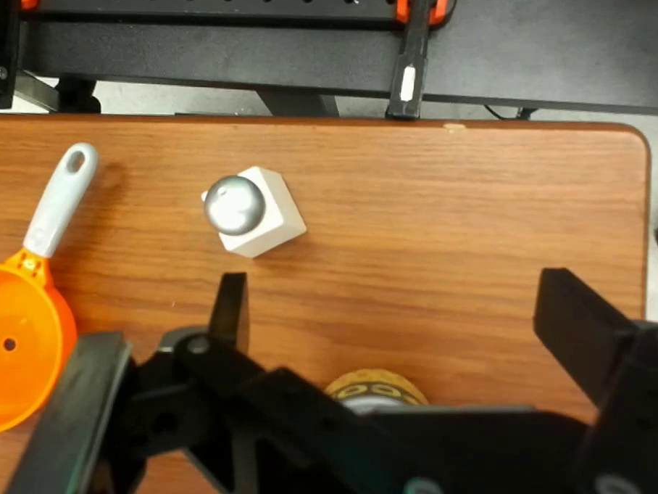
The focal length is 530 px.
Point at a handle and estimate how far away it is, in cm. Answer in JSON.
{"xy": [75, 170], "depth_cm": 28.8}
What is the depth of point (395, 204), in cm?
28.1
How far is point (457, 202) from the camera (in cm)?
27.6
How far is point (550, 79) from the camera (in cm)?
31.3
